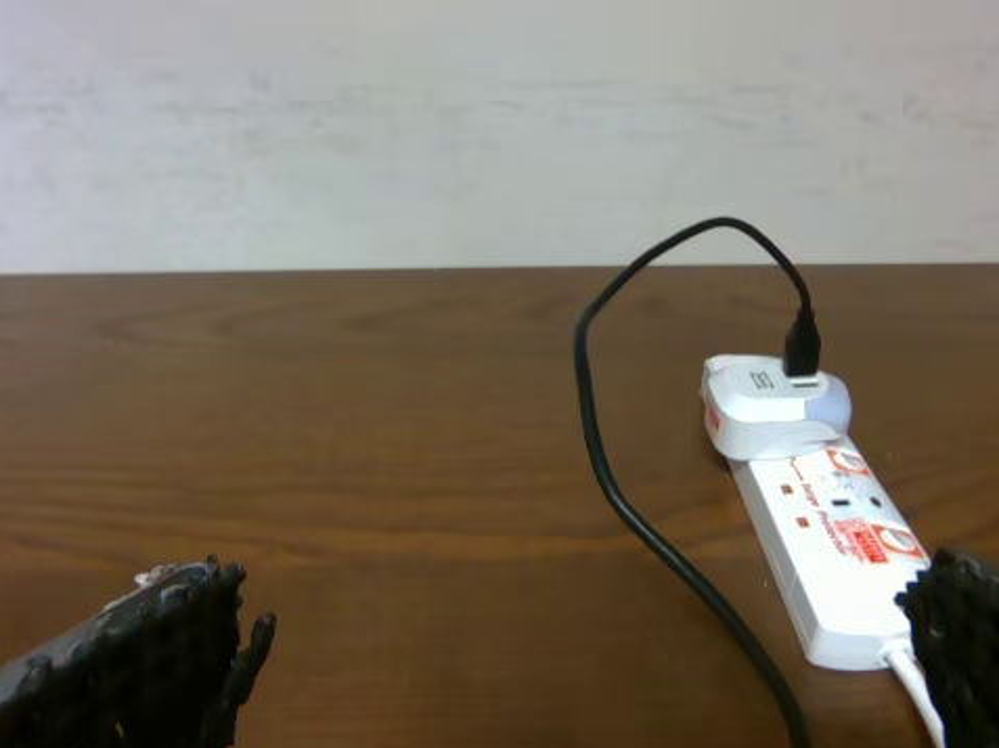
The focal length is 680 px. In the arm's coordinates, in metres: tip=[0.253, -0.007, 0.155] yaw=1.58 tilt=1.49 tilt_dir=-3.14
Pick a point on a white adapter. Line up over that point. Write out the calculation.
White adapter: at (840, 543)
Spot straight below the gripper: below the image
Error right in the image ≈ 0.118 m
Error up in the image ≈ 0.154 m
Image right, in the arm's axes = (cos(yaw), sin(yaw)) = (cos(1.58), sin(1.58)) = (-0.009, 1.000)
Image up, in the arm's axes = (-sin(yaw), cos(yaw)) = (-1.000, -0.009)
Move = error right × image right + error up × image up = 0.118 × (-0.009, 1.000) + 0.154 × (-1.000, -0.009) = (-0.155, 0.117) m
Goal = tip + move = (0.253, -0.007) + (-0.155, 0.117) = (0.098, 0.110) m
Length of the move = √((-0.155)² + 0.117²) = 0.194 m
Lined up before moving (within 0.02 m)? 0.194 ≥ 0.02, so no
